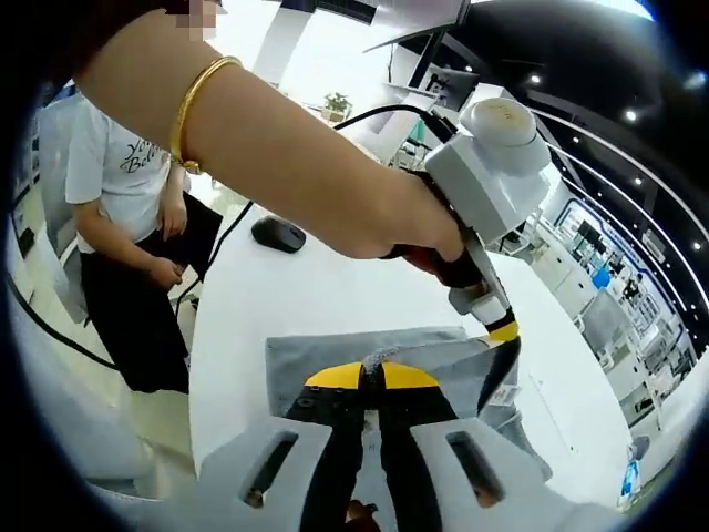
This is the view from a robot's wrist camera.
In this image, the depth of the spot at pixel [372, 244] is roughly 133 mm.
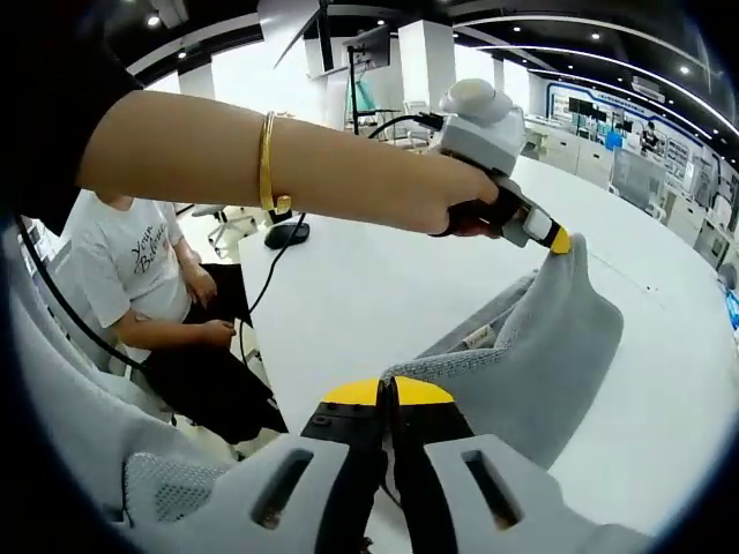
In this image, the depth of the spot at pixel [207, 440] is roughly 728 mm.
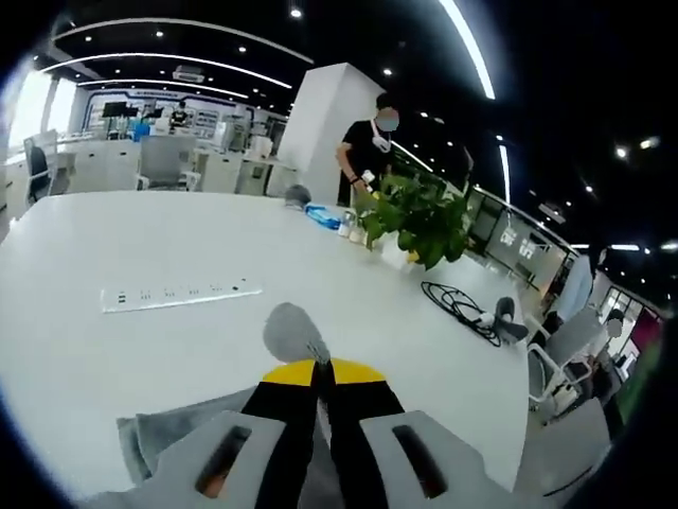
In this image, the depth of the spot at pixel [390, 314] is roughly 469 mm.
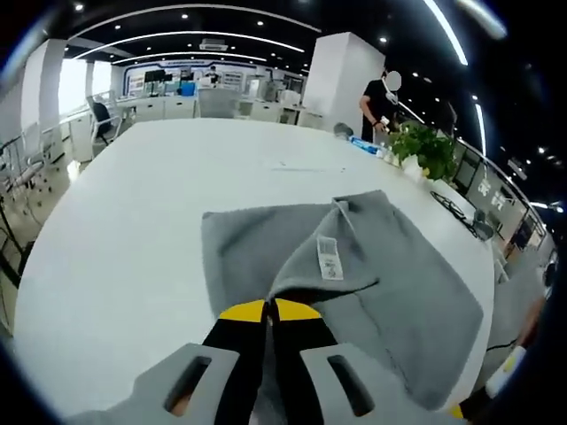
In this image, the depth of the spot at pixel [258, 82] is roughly 2786 mm.
